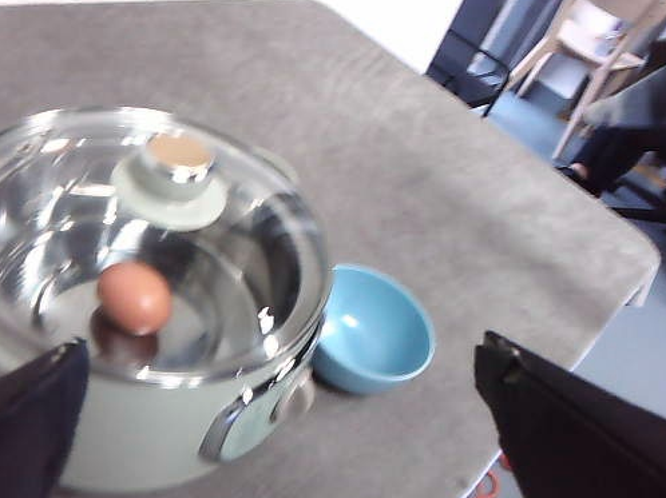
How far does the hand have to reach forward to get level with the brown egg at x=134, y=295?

~25.5 cm

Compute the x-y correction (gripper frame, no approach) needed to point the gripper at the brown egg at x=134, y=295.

10.1 cm left, 11.3 cm down

